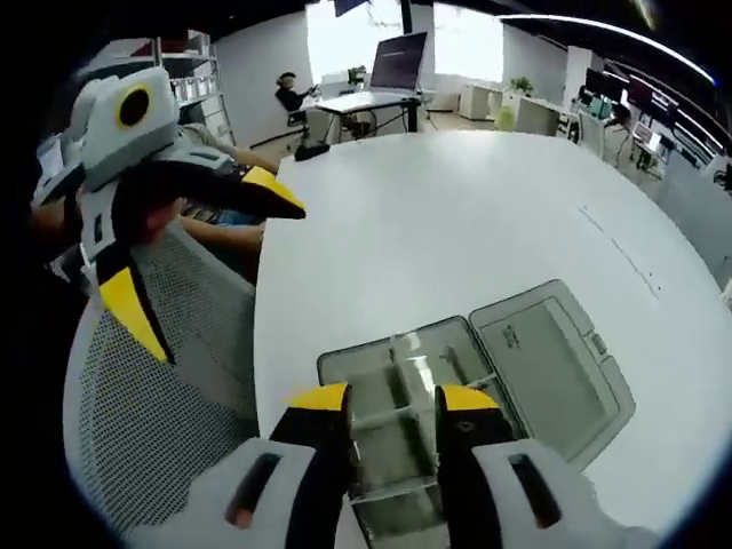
> Order the spot at (539, 184) and the spot at (469, 335) by distance to the camera: which is closest?
The spot at (469, 335)
> Let me know the depth of the spot at (400, 430). Measure in meters.
About 0.164 m
> Depth estimate for the spot at (525, 318), please. Measure in meters.
About 0.184 m
> distance camera the spot at (249, 98)
Measure in meters.
About 2.775 m
> Which object lies further away from the lens, the spot at (272, 276) or the spot at (312, 85)?
The spot at (312, 85)
> how far apart the spot at (400, 430) and the spot at (312, 85)
Measure in meters.
About 4.522 m
